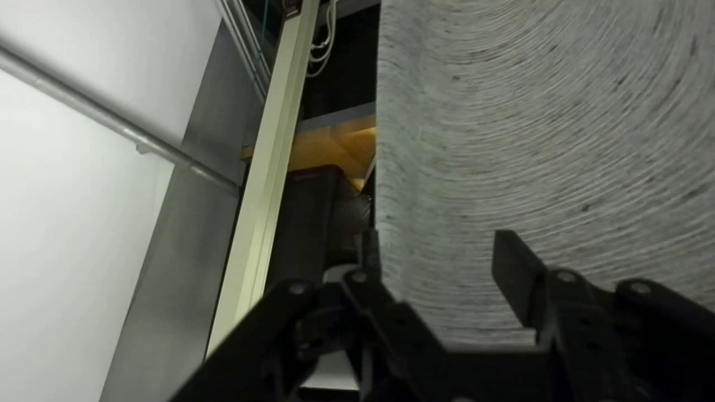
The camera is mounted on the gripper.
What depth would a depth sensor at the camera report for the point at (424, 328) in inches?
about 3.7 in
What is the true 3D distance from the point at (72, 300) to the point at (58, 233) in inches?
about 6.5 in
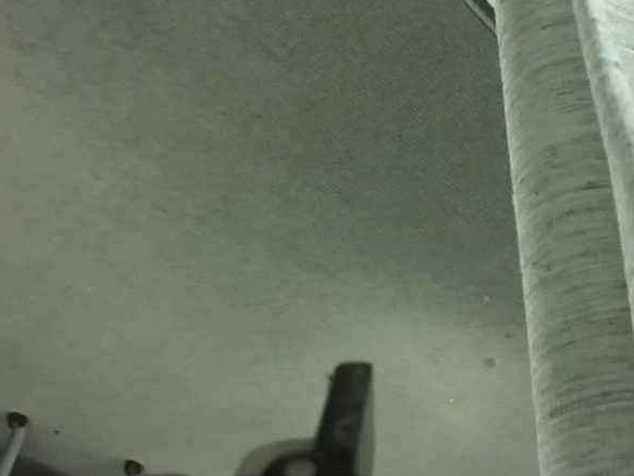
What depth would a depth sensor at the camera report for the point at (135, 355) in inches?
about 106.4 in
What is the true 3D distance from the point at (356, 78) to the point at (504, 222) in inches?
about 22.6 in
